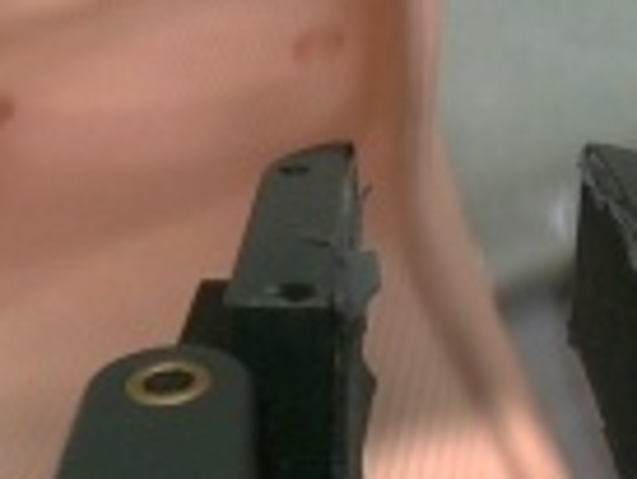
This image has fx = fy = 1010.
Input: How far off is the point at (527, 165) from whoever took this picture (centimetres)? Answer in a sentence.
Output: Seen from the camera, the point at (527, 165) lies at a depth of 21.4 cm.
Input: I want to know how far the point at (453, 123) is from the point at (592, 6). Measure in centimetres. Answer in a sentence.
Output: The point at (453, 123) and the point at (592, 6) are 5.4 cm apart.
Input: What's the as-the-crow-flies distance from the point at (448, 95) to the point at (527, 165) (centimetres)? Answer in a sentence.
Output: Measured point to point, the point at (448, 95) and the point at (527, 165) are 2.6 cm apart.
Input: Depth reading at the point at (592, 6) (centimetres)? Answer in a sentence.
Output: Seen from the camera, the point at (592, 6) lies at a depth of 24.3 cm.
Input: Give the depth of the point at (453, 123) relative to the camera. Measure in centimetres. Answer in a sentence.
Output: Along the camera's viewing axis, the point at (453, 123) is 22.1 cm out.
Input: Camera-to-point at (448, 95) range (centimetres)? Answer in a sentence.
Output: The camera's distance to the point at (448, 95) comes out to 22.6 cm.
